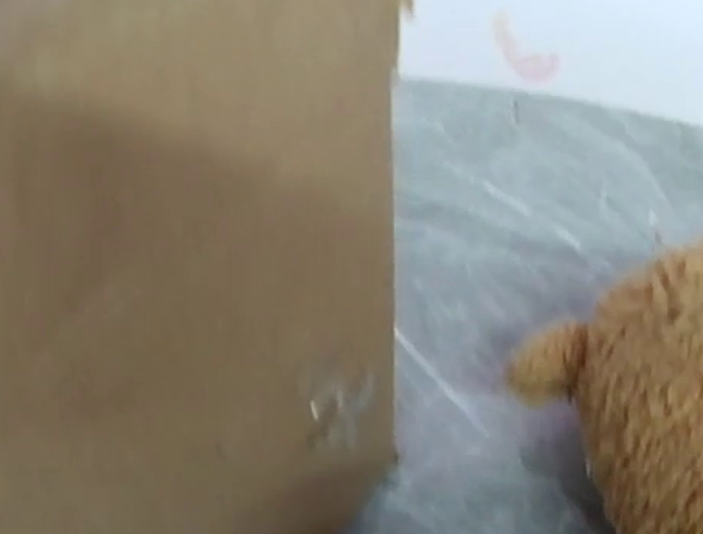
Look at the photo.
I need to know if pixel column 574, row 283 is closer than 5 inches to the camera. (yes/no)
No.
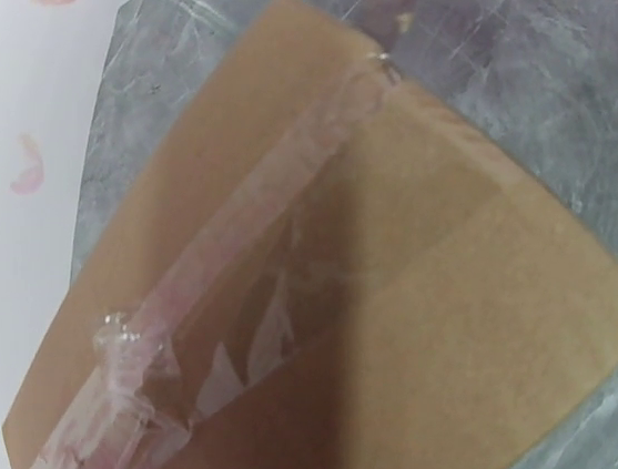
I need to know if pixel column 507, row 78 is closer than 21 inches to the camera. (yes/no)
Yes.
